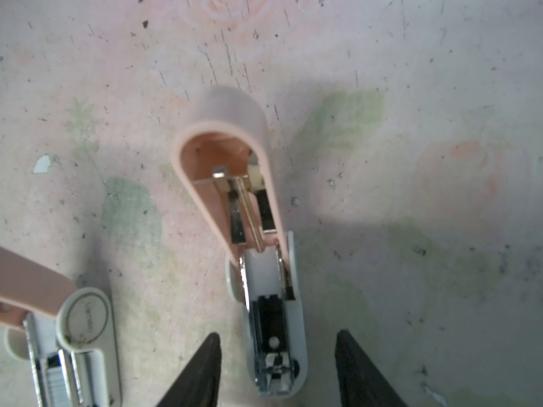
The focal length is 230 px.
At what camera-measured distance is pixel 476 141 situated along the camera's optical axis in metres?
0.107

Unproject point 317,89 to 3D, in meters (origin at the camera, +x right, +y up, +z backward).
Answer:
(0.024, 0.055, -0.120)

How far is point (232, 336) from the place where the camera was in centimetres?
10.9

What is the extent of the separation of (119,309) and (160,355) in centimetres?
3.1

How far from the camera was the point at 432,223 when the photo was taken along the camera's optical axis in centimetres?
10.5

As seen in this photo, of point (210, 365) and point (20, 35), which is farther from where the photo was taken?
point (20, 35)

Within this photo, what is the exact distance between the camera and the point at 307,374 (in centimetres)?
10.3

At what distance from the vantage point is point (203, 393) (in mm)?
71

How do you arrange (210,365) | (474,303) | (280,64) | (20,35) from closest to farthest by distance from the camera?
1. (210,365)
2. (474,303)
3. (280,64)
4. (20,35)

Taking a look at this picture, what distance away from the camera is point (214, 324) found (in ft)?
0.365

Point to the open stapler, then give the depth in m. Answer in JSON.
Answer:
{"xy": [277, 317], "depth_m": 0.091}

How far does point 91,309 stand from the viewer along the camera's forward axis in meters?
0.108

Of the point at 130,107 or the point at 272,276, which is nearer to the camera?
the point at 272,276

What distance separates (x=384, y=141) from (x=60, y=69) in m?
0.189

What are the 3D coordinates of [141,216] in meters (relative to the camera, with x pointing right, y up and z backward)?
(-0.070, -0.007, -0.124)

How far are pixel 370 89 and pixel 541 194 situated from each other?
8.8 centimetres

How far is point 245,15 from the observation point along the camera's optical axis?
0.430 feet

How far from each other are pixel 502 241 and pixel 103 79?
22.0 centimetres
